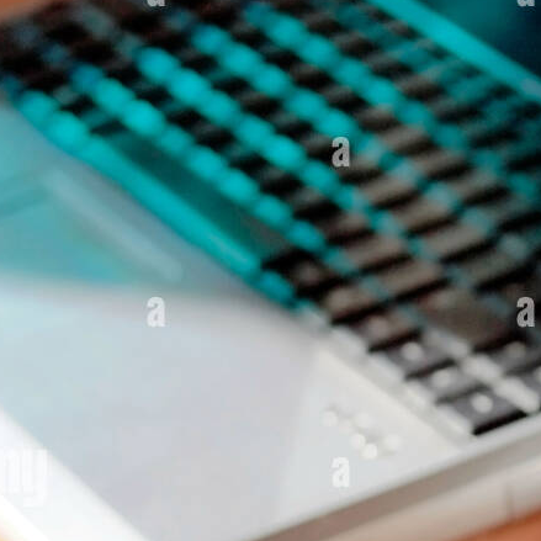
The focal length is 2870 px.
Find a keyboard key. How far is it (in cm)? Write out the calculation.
Location: (195, 200)
Edges: (109, 138), (277, 255)
Apparent size = sqrt((277 - 109)^2 + (255 - 138)^2) = 205 px
Actual size: about 6.3 cm
Depth = focal length * actual size / apparent size = 2870 * 6.3 / 205 = 88.2 cm
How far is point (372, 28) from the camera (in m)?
0.955
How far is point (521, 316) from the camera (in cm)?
80.9
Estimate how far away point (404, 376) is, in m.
0.792
